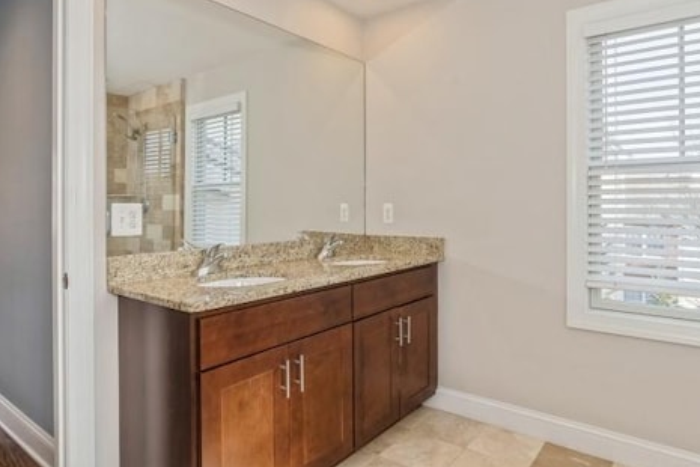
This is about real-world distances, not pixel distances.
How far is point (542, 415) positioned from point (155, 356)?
1917 millimetres

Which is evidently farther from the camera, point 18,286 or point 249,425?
point 18,286

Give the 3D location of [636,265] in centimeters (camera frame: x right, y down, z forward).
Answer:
(133, 15, 220)

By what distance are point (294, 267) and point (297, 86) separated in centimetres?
108

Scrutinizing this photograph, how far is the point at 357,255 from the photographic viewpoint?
10.0 feet

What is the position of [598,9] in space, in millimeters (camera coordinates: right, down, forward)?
(1182, -1064, 2205)

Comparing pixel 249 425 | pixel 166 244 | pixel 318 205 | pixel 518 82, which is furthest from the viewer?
pixel 318 205

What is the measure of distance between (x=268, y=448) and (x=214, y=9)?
193 centimetres

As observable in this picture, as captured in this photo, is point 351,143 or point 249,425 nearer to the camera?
point 249,425

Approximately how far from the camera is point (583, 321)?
2.34 meters

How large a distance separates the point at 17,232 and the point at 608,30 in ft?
10.3

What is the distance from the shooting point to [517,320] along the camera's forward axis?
101 inches

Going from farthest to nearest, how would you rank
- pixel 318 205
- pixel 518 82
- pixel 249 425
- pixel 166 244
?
pixel 318 205 > pixel 518 82 > pixel 166 244 > pixel 249 425

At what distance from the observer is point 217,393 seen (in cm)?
161

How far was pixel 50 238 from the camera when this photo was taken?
2.26m

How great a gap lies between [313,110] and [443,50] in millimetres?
845

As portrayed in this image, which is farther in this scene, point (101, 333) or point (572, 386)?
point (572, 386)

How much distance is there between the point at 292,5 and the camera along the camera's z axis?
2601 millimetres

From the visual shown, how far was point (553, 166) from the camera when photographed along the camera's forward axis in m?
2.38

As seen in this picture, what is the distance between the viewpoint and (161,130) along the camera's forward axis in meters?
2.10

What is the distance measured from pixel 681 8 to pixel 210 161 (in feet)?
7.38

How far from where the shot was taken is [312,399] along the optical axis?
198 cm

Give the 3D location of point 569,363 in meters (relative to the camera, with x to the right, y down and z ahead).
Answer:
(1.10, 0.65, 2.40)
